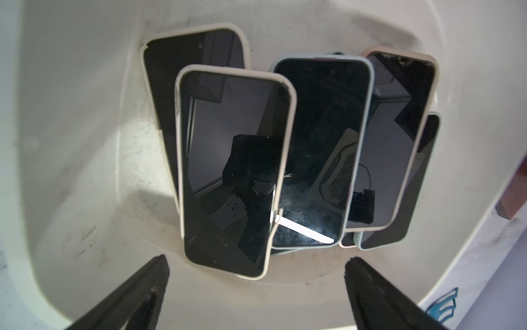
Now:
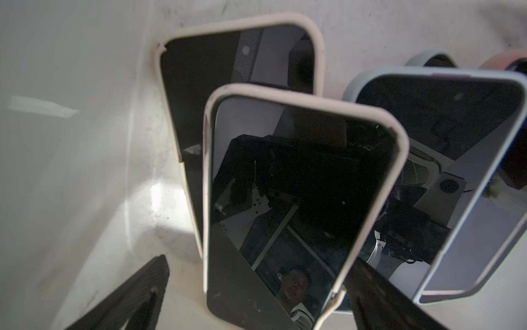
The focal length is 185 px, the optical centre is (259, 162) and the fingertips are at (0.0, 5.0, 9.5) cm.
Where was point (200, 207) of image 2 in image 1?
[175, 159]
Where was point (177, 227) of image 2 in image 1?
[158, 191]
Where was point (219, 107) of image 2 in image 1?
[185, 82]
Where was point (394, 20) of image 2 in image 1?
[304, 30]
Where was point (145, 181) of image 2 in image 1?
[131, 149]
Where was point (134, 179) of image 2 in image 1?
[123, 145]
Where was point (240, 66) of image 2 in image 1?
[198, 56]
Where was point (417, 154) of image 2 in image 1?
[327, 111]
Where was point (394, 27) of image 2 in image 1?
[305, 35]
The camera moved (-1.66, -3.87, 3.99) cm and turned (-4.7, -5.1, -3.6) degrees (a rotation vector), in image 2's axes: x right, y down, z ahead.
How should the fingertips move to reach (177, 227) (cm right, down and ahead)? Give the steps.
Same point in image 1: (158, 191)
Lens distortion: small
With the camera's turn undone = (158, 191) rotated by (4.7, 5.1, 3.6) degrees = (178, 169)
Disparity in y = 169 - 227 = -58 px
Pixels from centre = 169 - 162 = 7 px
Depth = (focal length · move down - pixels from centre · move ahead) / disparity = (185 · (-3.87) - 7 · 3.99) / (-58) = (-715.95 - 27.93) / (-58) = -743.88 / (-58) = 12.8 cm
Right of the camera ≈ -5.6 cm
Down from the camera ≈ 4.2 cm
From the fingertips = (right, down, depth) - fingertips = (-5.6, 4.2, 12.8) - (0.0, 5.0, 9.5) = (-5.6, -0.8, 3.3) cm
Between the fingers? no
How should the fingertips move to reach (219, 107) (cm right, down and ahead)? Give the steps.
Same point in image 1: (185, 82)
Lens distortion: small, but non-square pixels can throw off triangulation
Depth ≈ 7.7 cm
Right of the camera ≈ -1.6 cm
Down from the camera ≈ -2.1 cm
From the fingertips = (right, down, depth) - fingertips = (-1.6, -2.1, 7.7) - (0.0, 5.0, 9.5) = (-1.6, -7.1, -1.8) cm
Between the fingers? no
